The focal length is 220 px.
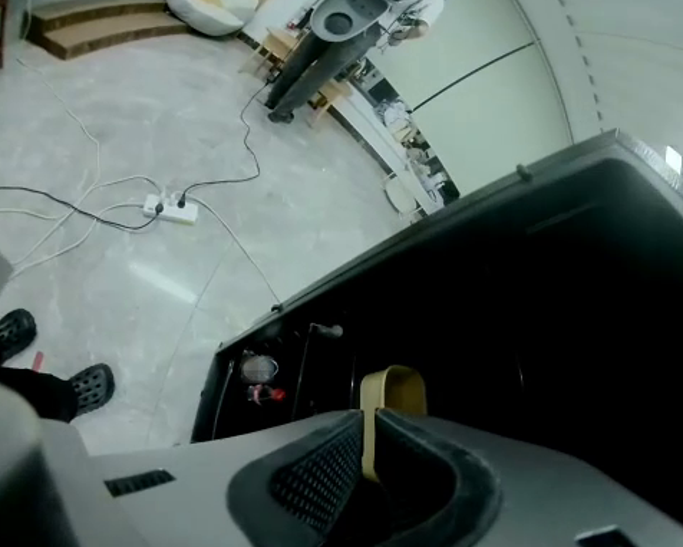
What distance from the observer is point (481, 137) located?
7.869ft

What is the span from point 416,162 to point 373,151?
0.62 metres

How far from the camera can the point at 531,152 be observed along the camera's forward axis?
2273 mm

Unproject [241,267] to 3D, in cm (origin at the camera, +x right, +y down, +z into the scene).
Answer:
(-46.7, -3.3, 99.1)

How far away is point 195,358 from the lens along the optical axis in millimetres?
702

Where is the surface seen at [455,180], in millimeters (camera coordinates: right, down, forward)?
(1702, -1487, 2966)

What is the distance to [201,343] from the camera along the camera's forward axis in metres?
0.74

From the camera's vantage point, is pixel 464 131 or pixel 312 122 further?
pixel 464 131

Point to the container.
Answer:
(392, 388)

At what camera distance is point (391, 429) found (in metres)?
0.08

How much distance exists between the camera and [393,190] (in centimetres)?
263.7

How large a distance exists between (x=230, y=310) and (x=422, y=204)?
2.60 metres

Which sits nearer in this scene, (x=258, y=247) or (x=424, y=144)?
(x=258, y=247)

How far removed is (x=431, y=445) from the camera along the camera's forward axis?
0.06 meters

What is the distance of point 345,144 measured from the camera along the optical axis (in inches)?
93.82

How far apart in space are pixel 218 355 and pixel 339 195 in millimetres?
1556

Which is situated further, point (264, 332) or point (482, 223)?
point (264, 332)

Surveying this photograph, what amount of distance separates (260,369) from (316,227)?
1120mm
